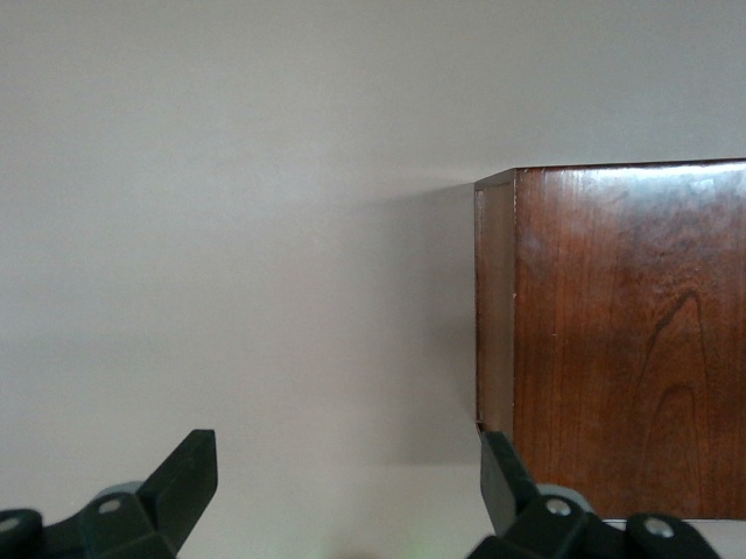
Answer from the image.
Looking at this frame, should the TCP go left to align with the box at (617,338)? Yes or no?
no
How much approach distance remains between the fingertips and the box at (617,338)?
248 mm
